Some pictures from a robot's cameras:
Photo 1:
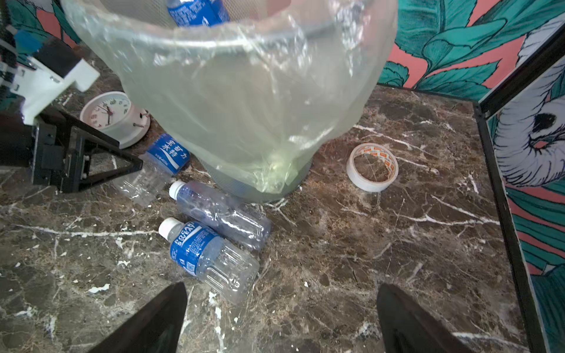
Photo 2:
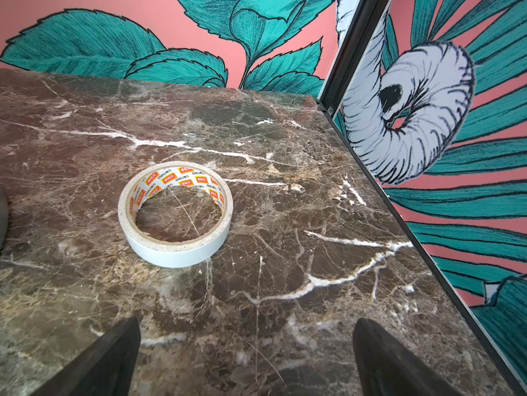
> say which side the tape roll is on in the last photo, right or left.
left
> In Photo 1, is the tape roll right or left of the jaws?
right
